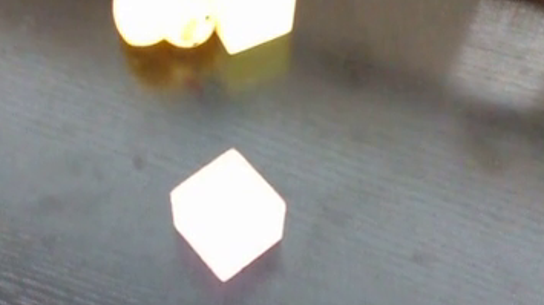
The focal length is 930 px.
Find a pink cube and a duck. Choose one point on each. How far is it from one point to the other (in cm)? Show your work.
Pink cube: pixel (226, 213), depth ≈ 39.7 cm
Duck: pixel (150, 2), depth ≈ 45.2 cm
Difference in the image plane ≈ 10.8 cm
Depth difference = 45.2 - 39.7 = 5.5 cm
Total distance = sqrt(difference in the image plane^2 + depth difference^2) = sqrt(10.8^2 + 5.5^2) = 12.1 cm
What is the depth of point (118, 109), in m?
0.455
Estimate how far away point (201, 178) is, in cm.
40.3
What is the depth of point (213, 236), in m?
0.394
